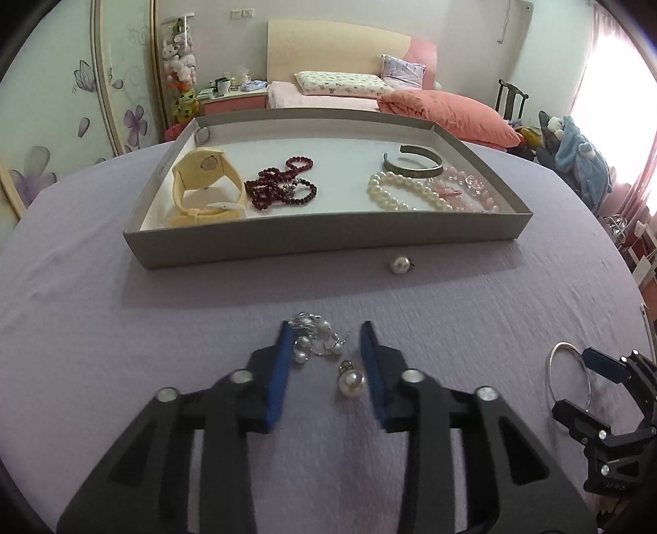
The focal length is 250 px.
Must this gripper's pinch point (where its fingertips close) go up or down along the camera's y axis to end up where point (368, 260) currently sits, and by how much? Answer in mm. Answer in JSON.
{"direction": "up", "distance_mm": 40}

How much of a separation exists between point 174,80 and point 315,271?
6.580 ft

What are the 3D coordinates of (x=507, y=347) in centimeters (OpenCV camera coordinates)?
(12.1, 5.4, 13.2)

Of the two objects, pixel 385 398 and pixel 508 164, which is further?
pixel 508 164

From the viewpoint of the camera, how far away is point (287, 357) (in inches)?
3.82

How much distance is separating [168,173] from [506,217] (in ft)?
0.962

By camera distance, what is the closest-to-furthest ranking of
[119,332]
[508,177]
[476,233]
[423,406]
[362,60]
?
1. [423,406]
2. [119,332]
3. [476,233]
4. [508,177]
5. [362,60]

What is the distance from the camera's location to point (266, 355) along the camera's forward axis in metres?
0.090

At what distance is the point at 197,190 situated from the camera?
0.629 ft

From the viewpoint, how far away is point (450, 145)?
0.908 feet

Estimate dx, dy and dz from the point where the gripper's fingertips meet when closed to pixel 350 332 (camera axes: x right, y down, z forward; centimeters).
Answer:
(1.2, 0.0, 0.3)

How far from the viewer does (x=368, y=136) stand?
0.949ft

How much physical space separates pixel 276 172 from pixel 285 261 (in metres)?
0.096

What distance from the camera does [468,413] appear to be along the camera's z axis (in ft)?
0.207

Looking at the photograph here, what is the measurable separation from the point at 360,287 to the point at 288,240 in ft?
0.171

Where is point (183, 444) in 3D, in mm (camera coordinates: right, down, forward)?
(-44, 54, 53)

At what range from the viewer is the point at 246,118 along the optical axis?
0.256m

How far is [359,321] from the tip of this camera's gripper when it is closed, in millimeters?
20

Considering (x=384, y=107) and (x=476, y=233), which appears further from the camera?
(x=384, y=107)

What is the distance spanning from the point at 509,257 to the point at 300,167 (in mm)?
211

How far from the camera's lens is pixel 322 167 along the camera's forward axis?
0.232 meters

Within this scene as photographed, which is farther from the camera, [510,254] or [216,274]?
[510,254]

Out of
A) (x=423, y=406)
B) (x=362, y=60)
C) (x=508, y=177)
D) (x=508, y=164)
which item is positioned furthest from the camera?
(x=362, y=60)

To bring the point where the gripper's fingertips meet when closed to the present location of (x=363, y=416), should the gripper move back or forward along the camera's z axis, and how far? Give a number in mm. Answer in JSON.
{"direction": "back", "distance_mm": 25}

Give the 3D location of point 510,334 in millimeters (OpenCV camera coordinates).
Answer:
(128, 46, 139)

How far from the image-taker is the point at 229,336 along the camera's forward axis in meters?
0.124
